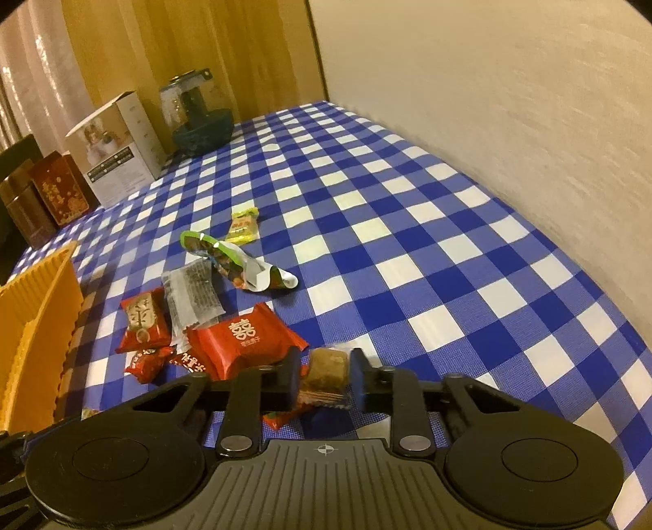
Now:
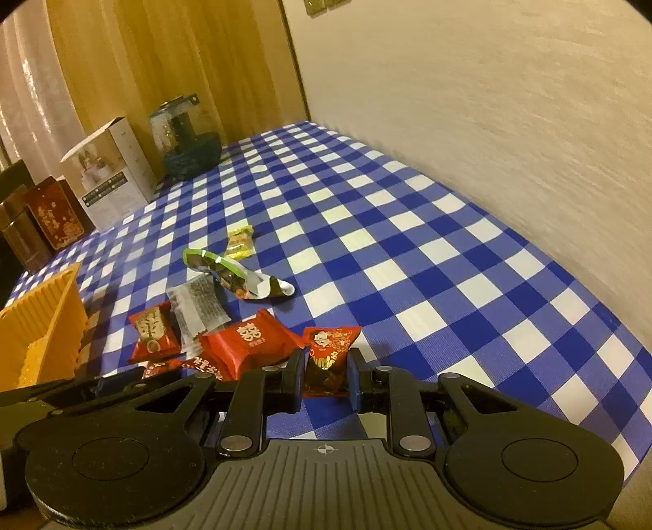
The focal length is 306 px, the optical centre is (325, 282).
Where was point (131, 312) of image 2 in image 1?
[125, 296]
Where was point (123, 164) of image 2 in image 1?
[130, 139]
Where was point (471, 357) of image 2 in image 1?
[488, 375]
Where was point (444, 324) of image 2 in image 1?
[461, 334]
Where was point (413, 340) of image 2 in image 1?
[426, 350]
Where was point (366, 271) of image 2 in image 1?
[378, 266]
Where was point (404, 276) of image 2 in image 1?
[420, 275]
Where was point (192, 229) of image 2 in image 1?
[196, 209]
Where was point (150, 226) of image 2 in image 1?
[154, 204]
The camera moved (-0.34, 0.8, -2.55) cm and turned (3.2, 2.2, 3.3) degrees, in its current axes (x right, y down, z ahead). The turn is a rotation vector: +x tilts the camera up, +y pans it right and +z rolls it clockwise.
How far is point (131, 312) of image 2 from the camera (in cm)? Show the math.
In image 1: (125, 296)
Lens distortion: too large to triangulate
Depth by eye ≈ 29.0 cm
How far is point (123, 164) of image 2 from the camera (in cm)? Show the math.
In image 1: (130, 139)
Lens distortion: too large to triangulate
Depth by eye ≈ 44.4 cm
